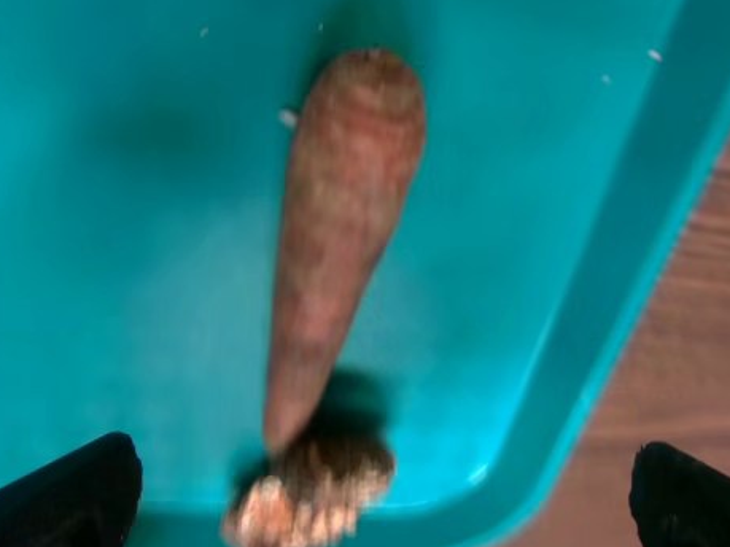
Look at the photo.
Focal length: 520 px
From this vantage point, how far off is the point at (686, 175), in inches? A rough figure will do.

5 in, roughly.

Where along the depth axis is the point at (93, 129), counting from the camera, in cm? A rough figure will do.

12 cm.

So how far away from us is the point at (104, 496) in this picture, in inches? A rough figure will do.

The camera is 3 in from the point at (104, 496).

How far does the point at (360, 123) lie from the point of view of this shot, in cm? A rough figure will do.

9 cm from the camera.

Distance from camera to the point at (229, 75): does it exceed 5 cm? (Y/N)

Y.

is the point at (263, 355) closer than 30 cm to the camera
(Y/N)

Y.

